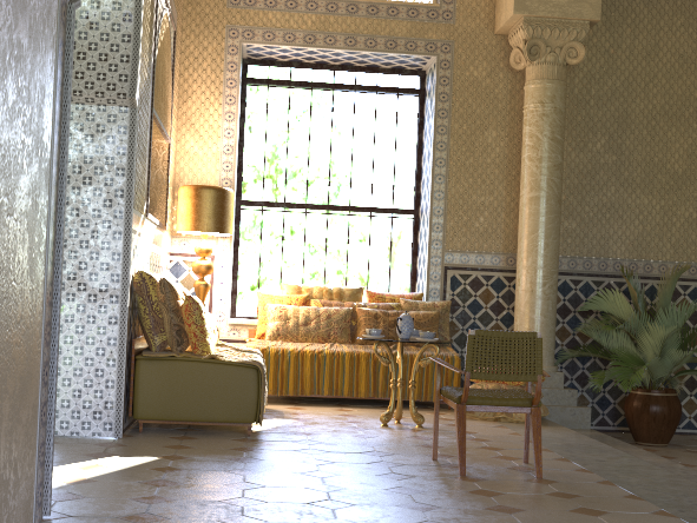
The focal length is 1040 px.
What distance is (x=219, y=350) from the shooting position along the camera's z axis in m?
11.2

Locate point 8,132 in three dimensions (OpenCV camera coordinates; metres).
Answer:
(-1.62, -0.61, 5.00)

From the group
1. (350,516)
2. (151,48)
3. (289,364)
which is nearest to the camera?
(350,516)

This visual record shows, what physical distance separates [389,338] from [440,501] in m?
4.47

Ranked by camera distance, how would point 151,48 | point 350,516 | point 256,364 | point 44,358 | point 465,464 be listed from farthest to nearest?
point 151,48
point 256,364
point 465,464
point 350,516
point 44,358

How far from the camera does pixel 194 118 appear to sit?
584 inches

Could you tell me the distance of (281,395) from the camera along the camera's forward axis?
1349cm

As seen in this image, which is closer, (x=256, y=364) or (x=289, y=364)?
(x=256, y=364)

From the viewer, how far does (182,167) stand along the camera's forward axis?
583 inches

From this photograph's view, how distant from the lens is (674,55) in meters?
15.5

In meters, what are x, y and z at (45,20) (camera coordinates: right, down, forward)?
(-1.65, -1.31, 5.72)

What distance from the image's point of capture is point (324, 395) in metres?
13.5

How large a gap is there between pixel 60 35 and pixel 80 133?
12.2 feet

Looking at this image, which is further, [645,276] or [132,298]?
[645,276]

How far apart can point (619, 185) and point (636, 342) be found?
2.53m

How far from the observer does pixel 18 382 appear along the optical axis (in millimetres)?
5426

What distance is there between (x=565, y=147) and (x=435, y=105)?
201 cm

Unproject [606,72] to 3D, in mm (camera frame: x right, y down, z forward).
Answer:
(3789, -2772, 15394)

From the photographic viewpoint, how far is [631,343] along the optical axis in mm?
14291

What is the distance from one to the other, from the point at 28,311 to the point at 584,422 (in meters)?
9.78

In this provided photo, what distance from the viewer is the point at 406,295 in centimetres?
1491

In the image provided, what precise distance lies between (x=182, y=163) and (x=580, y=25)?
583 cm

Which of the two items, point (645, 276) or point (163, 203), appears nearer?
point (163, 203)
